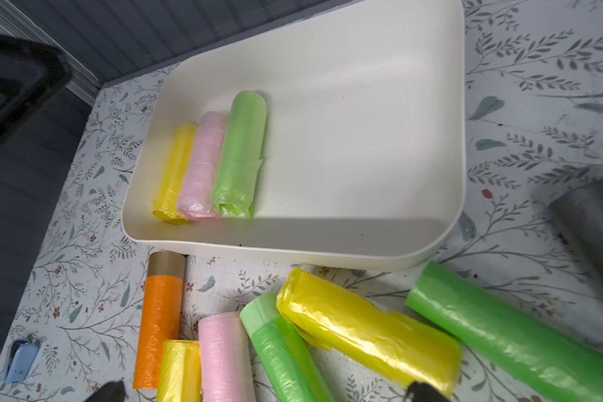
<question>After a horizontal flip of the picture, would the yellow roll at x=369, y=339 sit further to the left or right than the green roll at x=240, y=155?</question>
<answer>left</answer>
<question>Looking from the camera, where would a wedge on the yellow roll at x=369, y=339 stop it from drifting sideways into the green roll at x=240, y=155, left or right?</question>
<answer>left</answer>
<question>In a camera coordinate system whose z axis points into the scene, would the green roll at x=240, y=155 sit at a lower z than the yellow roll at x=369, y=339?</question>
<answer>no</answer>
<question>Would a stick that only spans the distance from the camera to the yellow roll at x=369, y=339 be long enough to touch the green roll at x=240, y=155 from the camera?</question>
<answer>no</answer>
